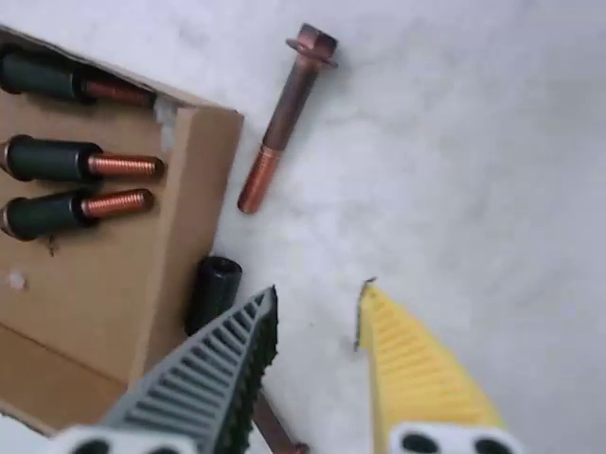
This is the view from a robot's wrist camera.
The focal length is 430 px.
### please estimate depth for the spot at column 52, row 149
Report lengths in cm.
About 19.5 cm

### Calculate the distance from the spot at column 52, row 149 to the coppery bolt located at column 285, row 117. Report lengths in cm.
About 10.9 cm

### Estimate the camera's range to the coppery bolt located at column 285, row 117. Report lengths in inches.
About 6.8 in

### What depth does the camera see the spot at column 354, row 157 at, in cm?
About 17.5 cm

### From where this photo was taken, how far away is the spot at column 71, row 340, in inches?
About 9.6 in

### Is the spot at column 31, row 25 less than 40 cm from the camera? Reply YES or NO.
YES

